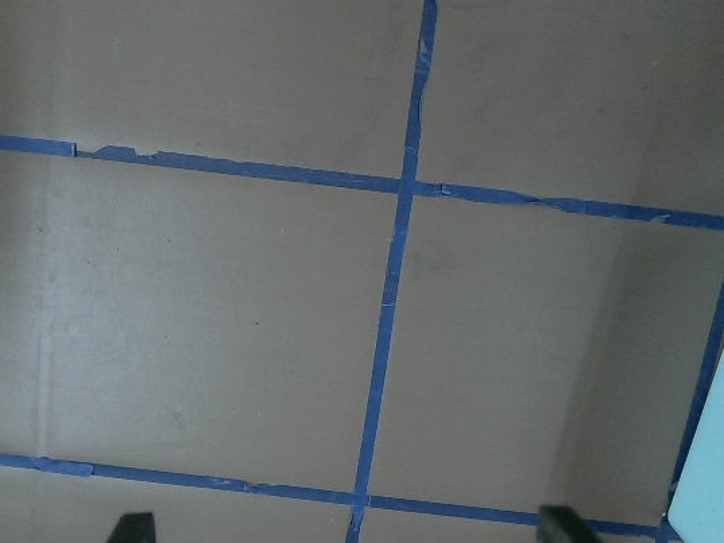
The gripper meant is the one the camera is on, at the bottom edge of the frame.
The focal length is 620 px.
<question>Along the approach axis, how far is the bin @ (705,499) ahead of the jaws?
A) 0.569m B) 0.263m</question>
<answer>B</answer>
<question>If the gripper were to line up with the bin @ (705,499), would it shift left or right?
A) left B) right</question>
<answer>B</answer>
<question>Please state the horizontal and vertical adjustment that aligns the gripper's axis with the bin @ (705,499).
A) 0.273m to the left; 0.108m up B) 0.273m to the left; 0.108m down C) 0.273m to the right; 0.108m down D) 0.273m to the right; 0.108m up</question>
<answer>C</answer>
